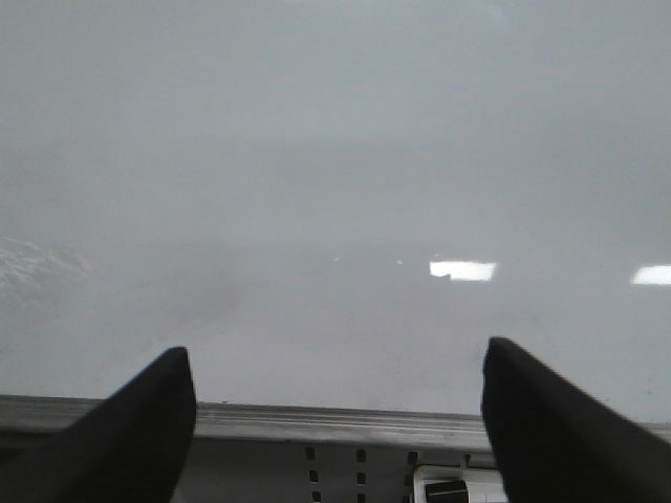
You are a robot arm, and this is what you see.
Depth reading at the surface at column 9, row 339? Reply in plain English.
Looks like 0.298 m.
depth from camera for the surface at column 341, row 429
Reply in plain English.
I'd estimate 0.283 m.
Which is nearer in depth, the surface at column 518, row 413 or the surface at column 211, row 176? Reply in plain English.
That's the surface at column 518, row 413.
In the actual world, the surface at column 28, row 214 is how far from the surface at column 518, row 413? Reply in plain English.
I get 0.290 m.
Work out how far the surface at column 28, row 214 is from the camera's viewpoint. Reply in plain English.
The camera is 0.293 m from the surface at column 28, row 214.
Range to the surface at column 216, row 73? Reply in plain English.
It's roughly 0.277 m from the lens.
